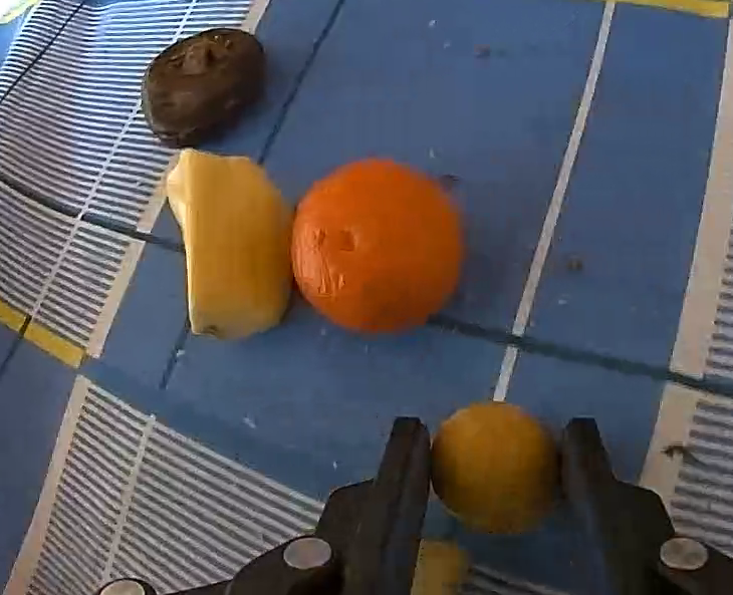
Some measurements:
Distance of pixel x=411, y=403 from camera < 70 mm? True or false?
Answer: false
closest to cam between pixel x=543, y=142 and pixel x=590, y=490?
Answer: pixel x=590, y=490
which is nearer, pixel x=90, y=489 or pixel x=434, y=577
Answer: pixel x=434, y=577
Does the small yellow fruit at x=495, y=466 sit beyond the 60 mm mark from the camera? True or false?
Answer: true
Are the camera and pixel x=260, y=88 separated by more than 90 mm? True or false?
Answer: true
the camera and pixel x=481, y=298 less than 340 mm apart? True or false?
Answer: true
Find the real distance, not the image one, between the small yellow fruit at x=495, y=466 and pixel x=260, y=88.
Answer: 151 mm
